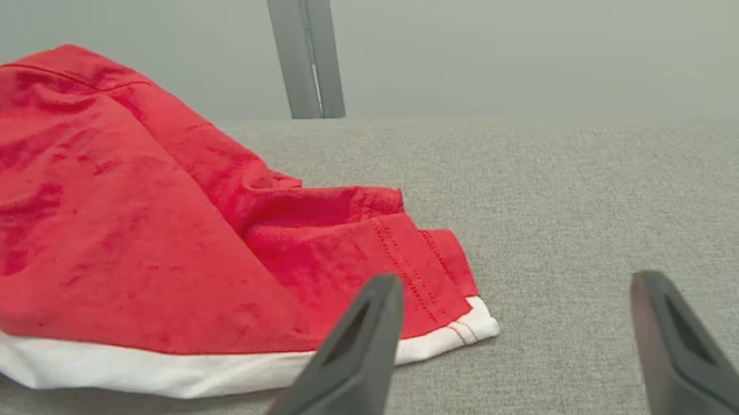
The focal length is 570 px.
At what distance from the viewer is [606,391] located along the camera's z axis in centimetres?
21.4

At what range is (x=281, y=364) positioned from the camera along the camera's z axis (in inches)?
8.87

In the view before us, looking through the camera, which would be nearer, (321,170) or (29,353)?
(29,353)

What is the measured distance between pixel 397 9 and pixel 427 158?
0.41m

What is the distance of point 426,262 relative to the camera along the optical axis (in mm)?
268

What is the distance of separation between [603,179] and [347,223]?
183 mm

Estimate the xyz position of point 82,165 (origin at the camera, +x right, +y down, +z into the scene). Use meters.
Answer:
(-0.120, -0.017, 0.275)

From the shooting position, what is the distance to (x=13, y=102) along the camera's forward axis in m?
0.32

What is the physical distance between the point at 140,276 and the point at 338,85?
0.60m

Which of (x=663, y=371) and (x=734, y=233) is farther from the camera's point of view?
(x=734, y=233)

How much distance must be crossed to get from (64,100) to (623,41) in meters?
0.64

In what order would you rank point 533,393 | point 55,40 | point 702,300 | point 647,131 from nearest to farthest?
point 533,393, point 702,300, point 647,131, point 55,40

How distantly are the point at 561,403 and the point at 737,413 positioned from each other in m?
0.16

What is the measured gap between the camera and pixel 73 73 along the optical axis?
1.077 ft

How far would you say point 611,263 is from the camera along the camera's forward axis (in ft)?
0.91

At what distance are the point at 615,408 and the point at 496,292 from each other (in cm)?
8.0

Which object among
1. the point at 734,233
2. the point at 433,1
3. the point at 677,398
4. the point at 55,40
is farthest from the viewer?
the point at 55,40

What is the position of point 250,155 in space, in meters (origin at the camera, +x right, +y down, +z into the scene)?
(-0.055, -0.025, 0.299)

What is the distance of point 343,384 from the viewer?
0.08 m

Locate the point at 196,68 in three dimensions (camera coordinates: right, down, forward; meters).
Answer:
(-0.216, -0.178, 0.812)

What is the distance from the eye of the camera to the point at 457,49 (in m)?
0.76

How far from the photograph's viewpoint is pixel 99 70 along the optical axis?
1.111ft

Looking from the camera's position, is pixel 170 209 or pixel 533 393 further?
pixel 170 209
